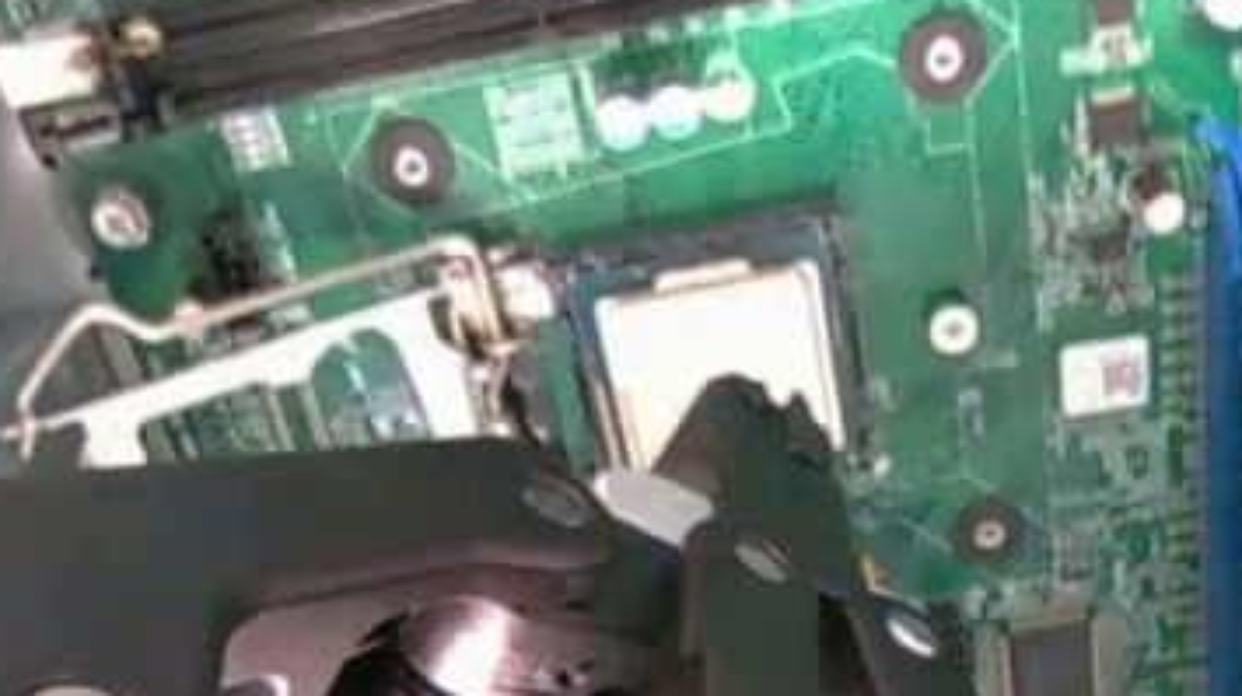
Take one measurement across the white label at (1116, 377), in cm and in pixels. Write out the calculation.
Actual span ≈ 1.3 cm
Edge pixels: (1061, 377), (1149, 377)
Span in pixels = 1149 - 1061 = 88 px
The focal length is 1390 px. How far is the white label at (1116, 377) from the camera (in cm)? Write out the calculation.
Depth = focal length × actual span / span in pixels = 1390 × 1.3 / 88 = 20.5 cm
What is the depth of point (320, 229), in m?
0.203
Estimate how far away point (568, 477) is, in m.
0.119
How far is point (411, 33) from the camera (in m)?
0.184
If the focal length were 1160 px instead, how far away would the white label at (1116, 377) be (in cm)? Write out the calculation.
Depth = focal length × actual span / span in pixels = 1160 × 1.3 / 88 = 17.1 cm
